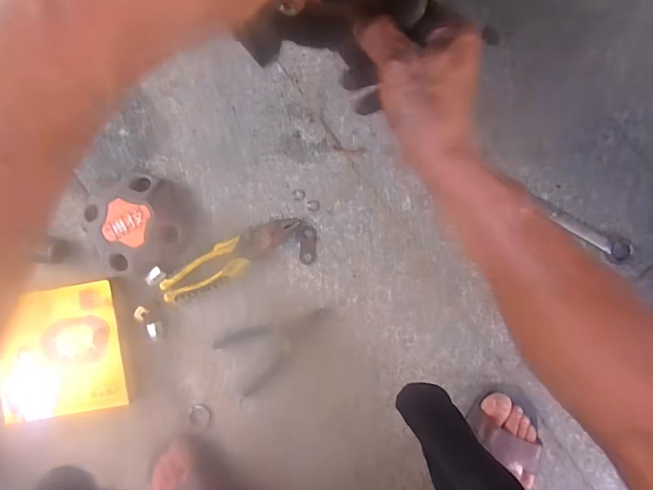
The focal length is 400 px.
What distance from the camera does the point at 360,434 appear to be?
0.481 m

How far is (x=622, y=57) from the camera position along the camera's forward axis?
51.6 cm

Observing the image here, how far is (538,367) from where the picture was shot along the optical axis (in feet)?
0.873

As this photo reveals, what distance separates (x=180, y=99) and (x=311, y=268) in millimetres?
271

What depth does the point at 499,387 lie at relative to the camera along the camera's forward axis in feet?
1.644

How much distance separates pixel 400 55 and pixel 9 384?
550 millimetres

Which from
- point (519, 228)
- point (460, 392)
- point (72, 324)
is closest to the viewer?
point (519, 228)

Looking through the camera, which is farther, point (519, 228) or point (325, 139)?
point (325, 139)

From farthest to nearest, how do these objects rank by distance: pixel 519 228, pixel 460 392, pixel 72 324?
pixel 460 392, pixel 72 324, pixel 519 228

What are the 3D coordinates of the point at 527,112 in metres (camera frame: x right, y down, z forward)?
(0.251, -0.167, 0.514)

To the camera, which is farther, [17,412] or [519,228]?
[17,412]

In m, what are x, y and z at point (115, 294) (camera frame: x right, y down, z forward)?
(-0.247, 0.058, 0.457)

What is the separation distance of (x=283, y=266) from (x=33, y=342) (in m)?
0.309

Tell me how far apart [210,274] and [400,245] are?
241mm

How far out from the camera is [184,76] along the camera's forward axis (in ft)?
1.641

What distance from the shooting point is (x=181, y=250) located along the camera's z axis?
489mm

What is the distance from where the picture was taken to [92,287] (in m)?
0.447

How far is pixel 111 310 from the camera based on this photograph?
1.486 feet

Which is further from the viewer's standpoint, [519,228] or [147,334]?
[147,334]

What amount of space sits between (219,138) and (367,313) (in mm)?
288

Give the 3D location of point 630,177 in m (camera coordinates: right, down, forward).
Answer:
(0.377, -0.085, 0.515)

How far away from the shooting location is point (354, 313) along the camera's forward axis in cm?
49.9

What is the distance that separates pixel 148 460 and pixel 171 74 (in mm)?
485
